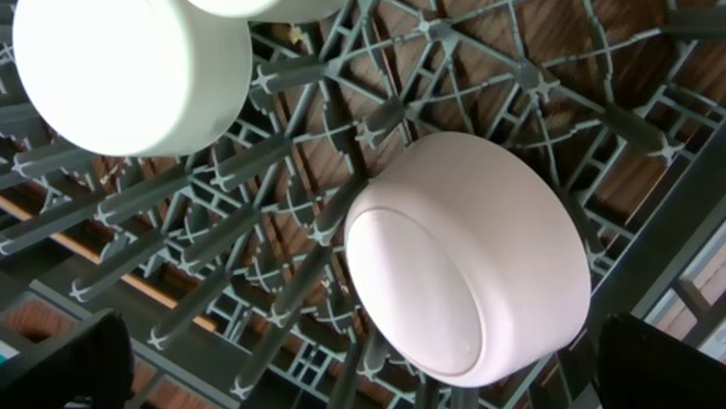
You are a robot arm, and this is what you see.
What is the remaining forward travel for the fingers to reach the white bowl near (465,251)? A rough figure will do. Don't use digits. Eight centimetres.
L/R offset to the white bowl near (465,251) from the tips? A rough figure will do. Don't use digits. Right four centimetres.
